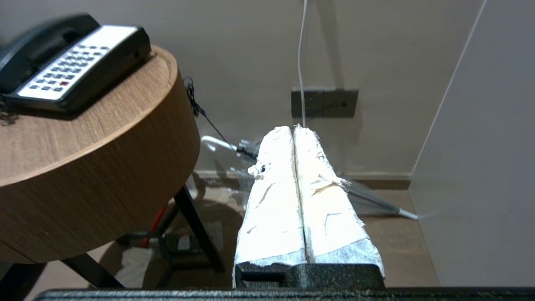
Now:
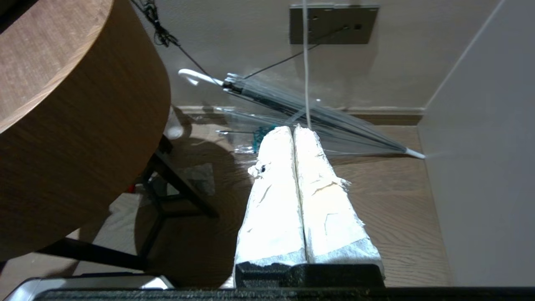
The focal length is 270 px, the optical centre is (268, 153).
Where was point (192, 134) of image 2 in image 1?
[205, 197]
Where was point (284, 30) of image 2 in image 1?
[287, 107]
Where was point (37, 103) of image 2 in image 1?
[129, 127]
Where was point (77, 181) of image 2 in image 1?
[134, 190]
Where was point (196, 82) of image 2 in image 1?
[214, 149]
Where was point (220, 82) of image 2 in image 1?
[235, 148]
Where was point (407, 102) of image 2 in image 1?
[395, 168]
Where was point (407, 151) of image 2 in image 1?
[400, 212]
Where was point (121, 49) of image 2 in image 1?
[177, 105]
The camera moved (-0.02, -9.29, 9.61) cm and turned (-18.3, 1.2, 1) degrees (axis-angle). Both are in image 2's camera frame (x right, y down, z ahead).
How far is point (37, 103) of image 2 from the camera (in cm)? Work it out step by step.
Match in image 1: (129, 127)
Lens distortion: small
With the camera's turn undone = (129, 127) rotated by (18.3, -1.2, -1) degrees = (108, 36)
Parallax in x = 108 - 37 = 71 px
Pixels from centre = 108 - 268 = -160 px
Depth = (focal length × move right - pixels from centre × move ahead) / parallax = (270 × (-0.02) - (-160) × 9.61) / 71 = (-5.4 - (-1537.6)) / 71 = 1532.2 / 71 = 21.6 cm
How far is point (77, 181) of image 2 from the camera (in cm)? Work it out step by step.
Match in image 1: (134, 190)
Lens distortion: small
With the camera's turn undone = (134, 190) rotated by (18.3, -1.2, -1) degrees = (126, 105)
Parallax in y = 105 - 181 = -76 px
Pixels from centre = 105 - 153 = -48 px
Depth = (focal length × move down - pixels from centre × move ahead) / parallax = (270 × (-9.29) - (-48) × 9.61) / (-76) = (-2508.3 - (-461.28)) / (-76) = -2047.02 / (-76) = 26.9 cm
